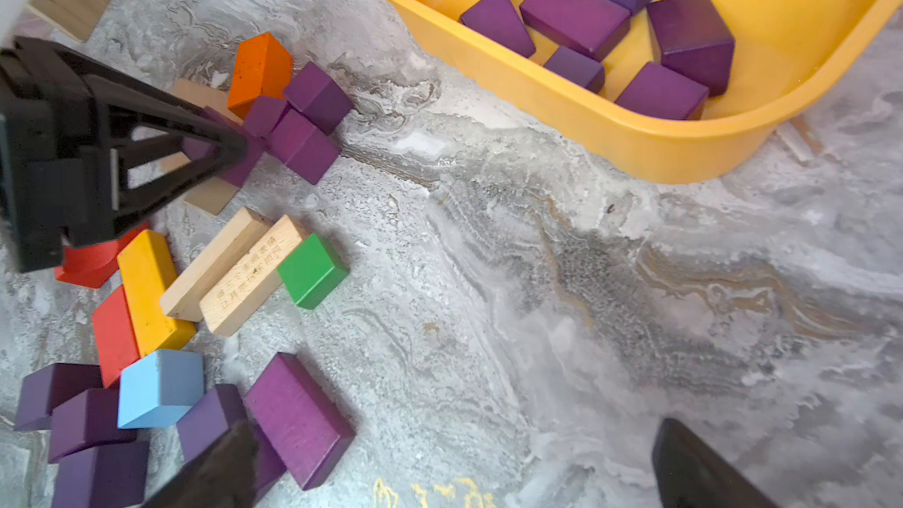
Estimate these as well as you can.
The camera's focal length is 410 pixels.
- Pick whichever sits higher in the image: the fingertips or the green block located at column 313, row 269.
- the green block located at column 313, row 269
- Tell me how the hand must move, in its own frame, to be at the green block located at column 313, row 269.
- 3.1 inches left, then 1.7 inches down, then 5.2 inches forward
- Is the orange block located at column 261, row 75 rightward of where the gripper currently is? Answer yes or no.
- no
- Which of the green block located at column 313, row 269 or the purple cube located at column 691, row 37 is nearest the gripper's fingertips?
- the green block
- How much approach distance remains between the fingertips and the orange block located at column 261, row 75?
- 9.4 inches
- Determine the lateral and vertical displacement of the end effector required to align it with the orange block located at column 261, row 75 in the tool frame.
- 5.4 inches left, then 1.6 inches up
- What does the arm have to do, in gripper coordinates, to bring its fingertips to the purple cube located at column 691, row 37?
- 4.5 inches right, then 2.8 inches up, then 5.7 inches forward
